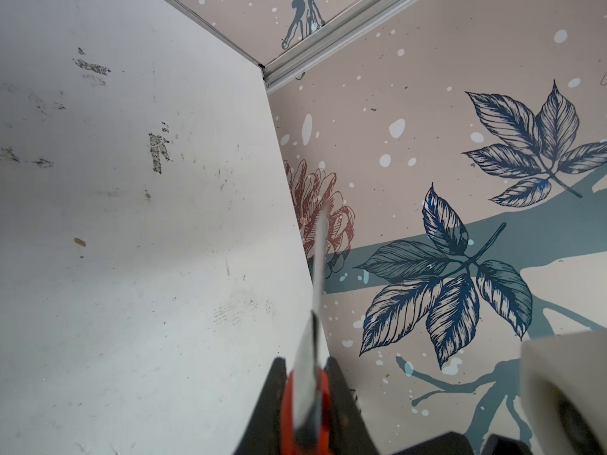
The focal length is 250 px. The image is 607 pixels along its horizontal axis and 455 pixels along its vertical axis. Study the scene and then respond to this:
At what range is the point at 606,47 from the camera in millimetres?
356

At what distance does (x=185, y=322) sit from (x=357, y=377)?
0.464 m

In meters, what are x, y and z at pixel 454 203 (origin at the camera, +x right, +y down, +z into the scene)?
(0.274, -0.041, 0.464)

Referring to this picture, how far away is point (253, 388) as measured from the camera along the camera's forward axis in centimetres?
34.8

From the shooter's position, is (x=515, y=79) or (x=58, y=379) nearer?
(x=58, y=379)

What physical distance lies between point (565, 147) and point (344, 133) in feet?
1.183

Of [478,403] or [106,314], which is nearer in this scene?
[106,314]

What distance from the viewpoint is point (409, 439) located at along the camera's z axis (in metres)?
0.554

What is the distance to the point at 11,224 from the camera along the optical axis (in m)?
0.186

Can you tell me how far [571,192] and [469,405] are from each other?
1.281 feet

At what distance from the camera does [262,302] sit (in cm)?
39.8

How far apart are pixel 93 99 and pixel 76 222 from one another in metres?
0.119

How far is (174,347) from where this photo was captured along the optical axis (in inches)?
10.56

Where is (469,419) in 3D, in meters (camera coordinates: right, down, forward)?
(0.316, 0.339, 0.492)

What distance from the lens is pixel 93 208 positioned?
23.1cm

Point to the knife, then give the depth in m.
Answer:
(309, 355), 0.091 m

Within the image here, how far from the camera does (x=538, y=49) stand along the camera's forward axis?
0.390m

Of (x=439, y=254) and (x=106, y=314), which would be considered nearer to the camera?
(x=106, y=314)
